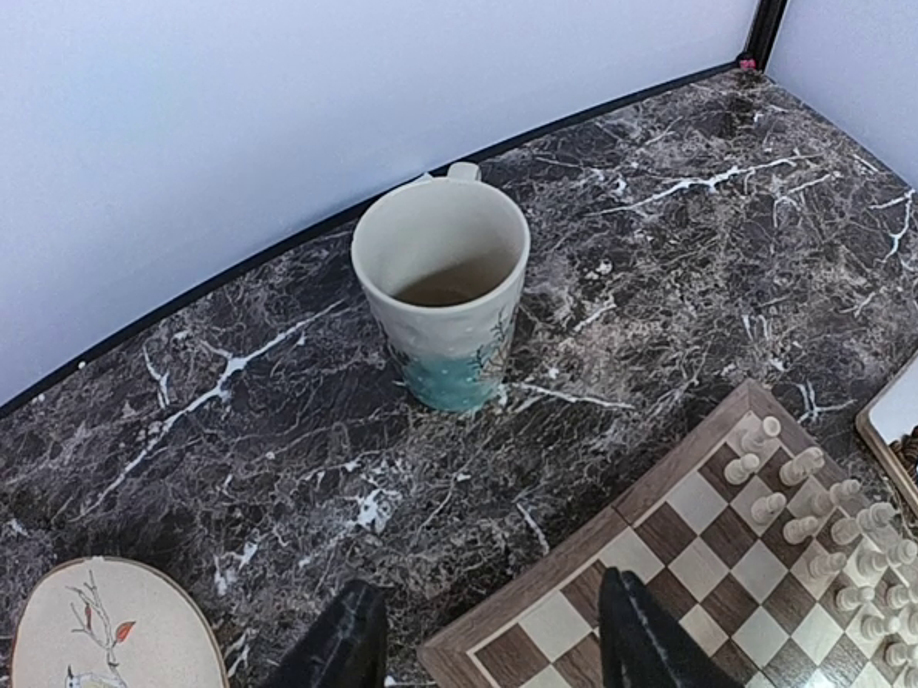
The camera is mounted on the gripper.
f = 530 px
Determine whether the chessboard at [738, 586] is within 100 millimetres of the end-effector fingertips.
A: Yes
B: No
B: No
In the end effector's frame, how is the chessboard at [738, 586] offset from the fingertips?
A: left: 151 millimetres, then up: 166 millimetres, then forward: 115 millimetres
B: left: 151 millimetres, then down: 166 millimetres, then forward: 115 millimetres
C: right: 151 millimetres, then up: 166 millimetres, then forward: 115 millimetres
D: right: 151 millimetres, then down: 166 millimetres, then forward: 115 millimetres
D: right: 151 millimetres, then down: 166 millimetres, then forward: 115 millimetres
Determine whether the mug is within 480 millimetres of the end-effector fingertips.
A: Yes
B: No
A: Yes
